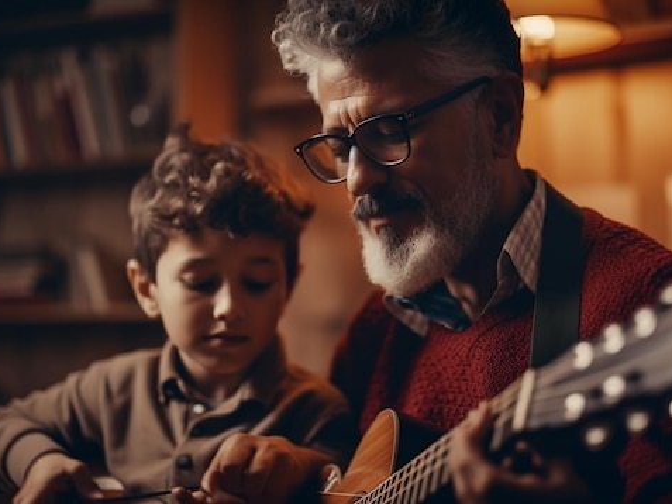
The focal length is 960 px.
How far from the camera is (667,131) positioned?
70.9 inches

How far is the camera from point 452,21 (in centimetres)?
86

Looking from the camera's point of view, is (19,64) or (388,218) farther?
(19,64)

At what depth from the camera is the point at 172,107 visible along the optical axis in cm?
224

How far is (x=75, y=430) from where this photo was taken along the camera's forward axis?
43.1 inches

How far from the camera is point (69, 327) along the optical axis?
7.67ft

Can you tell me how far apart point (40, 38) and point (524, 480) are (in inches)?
83.0

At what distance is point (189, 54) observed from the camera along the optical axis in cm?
216

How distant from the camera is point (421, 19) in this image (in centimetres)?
85

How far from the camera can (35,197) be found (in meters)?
2.44

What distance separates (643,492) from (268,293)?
46 centimetres

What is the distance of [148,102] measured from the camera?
2.25 m

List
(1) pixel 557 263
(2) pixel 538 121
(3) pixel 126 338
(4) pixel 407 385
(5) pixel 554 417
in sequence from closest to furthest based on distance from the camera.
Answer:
(5) pixel 554 417
(1) pixel 557 263
(4) pixel 407 385
(2) pixel 538 121
(3) pixel 126 338

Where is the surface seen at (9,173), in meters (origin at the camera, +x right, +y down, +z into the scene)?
(-0.77, -0.18, 2.28)

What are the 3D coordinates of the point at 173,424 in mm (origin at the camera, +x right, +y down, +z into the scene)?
(-176, 187, 1045)

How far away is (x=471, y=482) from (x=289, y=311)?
1.49 meters

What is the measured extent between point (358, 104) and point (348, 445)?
0.37 metres

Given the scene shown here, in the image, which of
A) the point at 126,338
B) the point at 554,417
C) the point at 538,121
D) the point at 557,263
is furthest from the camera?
the point at 126,338

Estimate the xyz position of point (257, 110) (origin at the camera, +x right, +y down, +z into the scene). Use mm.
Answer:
(-184, -331, 2250)

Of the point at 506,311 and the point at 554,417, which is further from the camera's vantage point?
the point at 506,311

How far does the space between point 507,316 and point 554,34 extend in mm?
858

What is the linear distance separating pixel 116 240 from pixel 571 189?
3.69 feet

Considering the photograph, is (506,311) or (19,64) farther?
(19,64)
